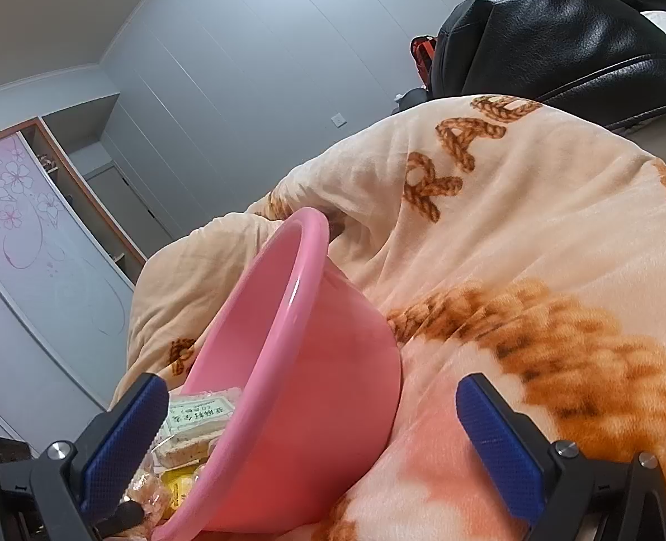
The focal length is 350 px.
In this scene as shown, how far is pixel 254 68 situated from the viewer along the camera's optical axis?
7.585 ft

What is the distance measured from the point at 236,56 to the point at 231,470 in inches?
112.93

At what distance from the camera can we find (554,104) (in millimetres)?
317

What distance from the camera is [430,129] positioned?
1.196 ft

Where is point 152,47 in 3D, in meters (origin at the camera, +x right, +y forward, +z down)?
(-1.541, 2.263, -1.996)

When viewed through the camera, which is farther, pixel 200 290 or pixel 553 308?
pixel 200 290

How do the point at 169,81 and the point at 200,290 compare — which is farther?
the point at 169,81

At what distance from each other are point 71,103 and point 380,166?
9.877 feet

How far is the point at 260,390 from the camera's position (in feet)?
0.47

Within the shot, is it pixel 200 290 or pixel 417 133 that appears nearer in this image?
pixel 417 133

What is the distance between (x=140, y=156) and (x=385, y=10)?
8.502ft

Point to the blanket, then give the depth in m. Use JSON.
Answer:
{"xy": [563, 246], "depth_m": 0.174}

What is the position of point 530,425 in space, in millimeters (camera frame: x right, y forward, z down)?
(52, 72, 39)

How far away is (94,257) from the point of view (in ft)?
6.35

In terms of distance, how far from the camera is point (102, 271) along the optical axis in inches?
77.18

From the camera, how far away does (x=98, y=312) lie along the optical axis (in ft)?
6.04

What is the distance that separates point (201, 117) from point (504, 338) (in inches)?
120.06

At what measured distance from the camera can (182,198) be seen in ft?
10.16
